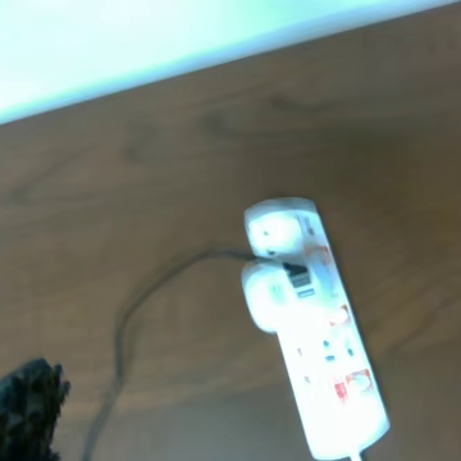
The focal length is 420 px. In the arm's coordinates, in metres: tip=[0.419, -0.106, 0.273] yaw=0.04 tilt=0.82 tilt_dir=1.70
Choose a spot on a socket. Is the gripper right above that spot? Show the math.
Socket: pixel (323, 352)
Spot straight below the gripper: (283, 391)
Offset right in the picture ≈ 0.035 m
Offset up in the picture ≈ 0.031 m
Picture right, in the arm's axes = (cos(yaw), sin(yaw)) = (cos(0.04), sin(0.04)) = (0.999, 0.040)
Picture up, in the arm's axes = (-sin(yaw), cos(yaw)) = (-0.040, 0.999)
Move = offset right × picture right + offset up × picture up = 0.035 × (0.999, 0.040) + 0.031 × (-0.040, 0.999) = (0.034, 0.032) m
New position = tip + move = (0.419, -0.106) + (0.034, 0.032) = (0.453, -0.074) m
Distance to move = √(0.034² + 0.032²) = 0.047 m
Lined up (within 0.02 m)? 0.047 ≥ 0.02, so no
